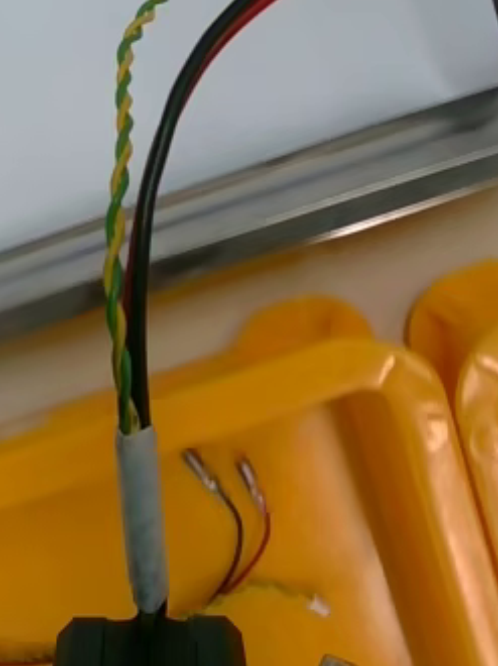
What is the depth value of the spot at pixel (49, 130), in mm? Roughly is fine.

254

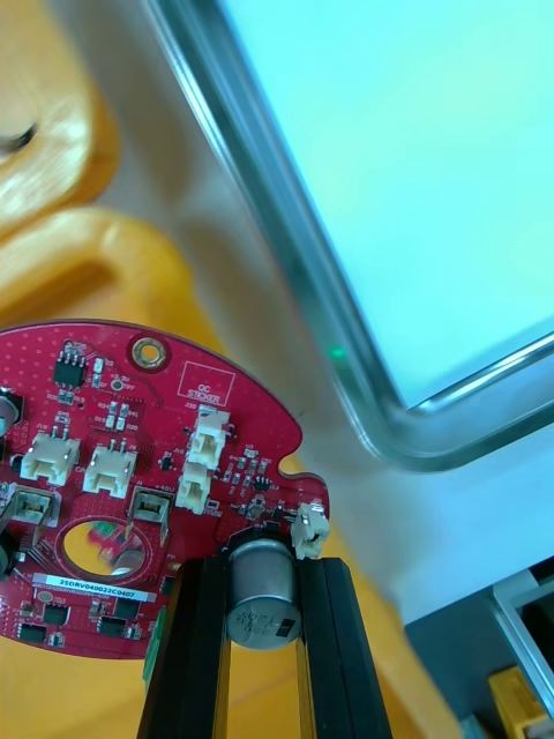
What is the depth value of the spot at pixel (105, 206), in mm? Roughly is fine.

185

